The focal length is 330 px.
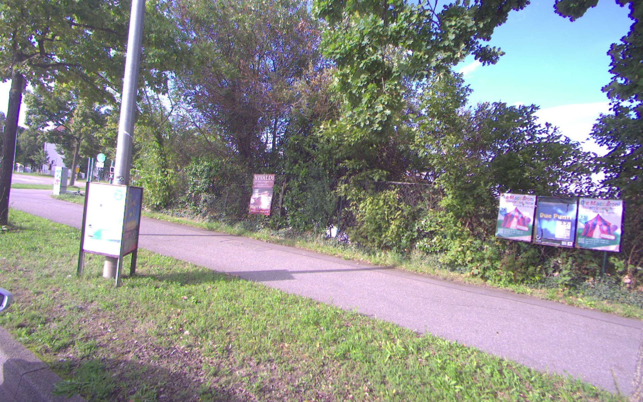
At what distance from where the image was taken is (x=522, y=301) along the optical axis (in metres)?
5.39

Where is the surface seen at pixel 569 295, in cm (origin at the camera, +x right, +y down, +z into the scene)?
(433, 145, 580)

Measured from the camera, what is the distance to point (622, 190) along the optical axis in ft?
21.2

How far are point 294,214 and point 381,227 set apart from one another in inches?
104

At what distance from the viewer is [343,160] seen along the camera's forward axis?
29.5ft

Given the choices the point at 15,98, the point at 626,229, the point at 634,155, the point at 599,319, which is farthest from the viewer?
the point at 15,98

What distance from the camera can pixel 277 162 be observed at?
10591mm

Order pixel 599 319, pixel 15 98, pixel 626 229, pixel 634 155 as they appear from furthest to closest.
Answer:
pixel 15 98 > pixel 634 155 > pixel 626 229 > pixel 599 319

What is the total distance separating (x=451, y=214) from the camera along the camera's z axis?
820 centimetres

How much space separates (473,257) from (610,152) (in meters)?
3.90

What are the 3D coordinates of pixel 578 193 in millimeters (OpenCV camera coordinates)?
(5026, -318, 6501)

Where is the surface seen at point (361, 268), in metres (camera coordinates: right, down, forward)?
(0.80, 1.17, 6.86)

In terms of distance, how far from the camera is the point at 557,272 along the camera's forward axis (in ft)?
20.9

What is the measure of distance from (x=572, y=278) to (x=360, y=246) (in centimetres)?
414

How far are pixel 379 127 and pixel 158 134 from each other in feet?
35.9

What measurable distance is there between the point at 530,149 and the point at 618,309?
3.85 meters

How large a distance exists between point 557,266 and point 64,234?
1004 centimetres

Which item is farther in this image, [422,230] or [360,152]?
[360,152]

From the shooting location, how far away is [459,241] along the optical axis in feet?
21.9

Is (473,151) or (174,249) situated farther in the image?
(473,151)

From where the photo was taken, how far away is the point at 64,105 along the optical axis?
2709 cm

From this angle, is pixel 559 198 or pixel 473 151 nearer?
pixel 559 198

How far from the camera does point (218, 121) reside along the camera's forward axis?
10582 mm
